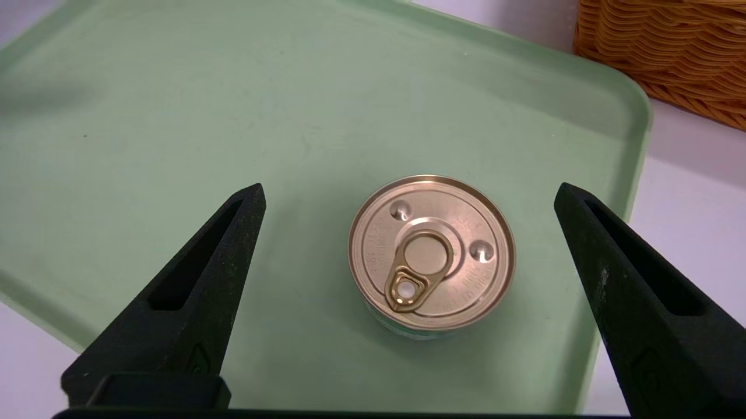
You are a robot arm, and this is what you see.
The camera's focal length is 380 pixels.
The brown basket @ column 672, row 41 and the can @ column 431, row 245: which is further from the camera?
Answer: brown basket
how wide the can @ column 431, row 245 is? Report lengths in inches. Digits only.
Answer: 2.6
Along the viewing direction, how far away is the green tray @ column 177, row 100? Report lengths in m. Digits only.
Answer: 0.233
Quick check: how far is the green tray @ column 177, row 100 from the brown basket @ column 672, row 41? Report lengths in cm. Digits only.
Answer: 27.7
